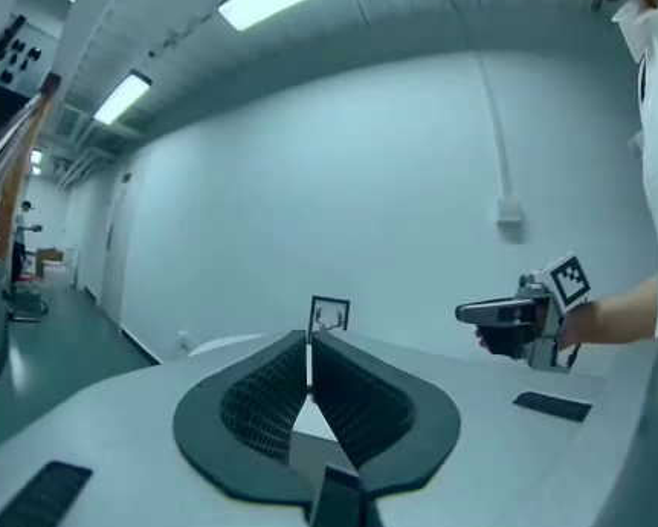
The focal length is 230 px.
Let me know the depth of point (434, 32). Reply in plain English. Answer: From where the picture was taken, point (434, 32) is about 832 millimeters away.
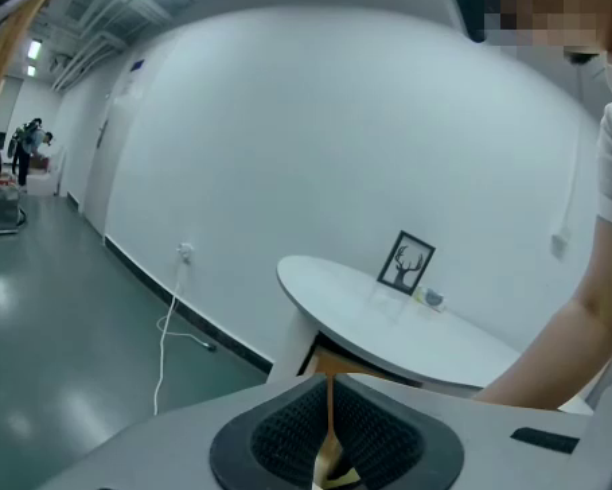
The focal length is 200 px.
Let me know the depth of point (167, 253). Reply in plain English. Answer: From where the picture was taken, point (167, 253) is about 1197 millimeters away.
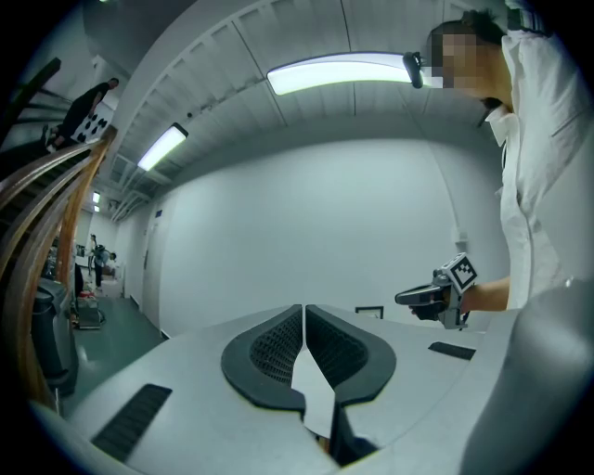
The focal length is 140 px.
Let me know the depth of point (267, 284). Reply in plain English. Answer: From where the picture was taken, point (267, 284) is about 906 millimeters away.
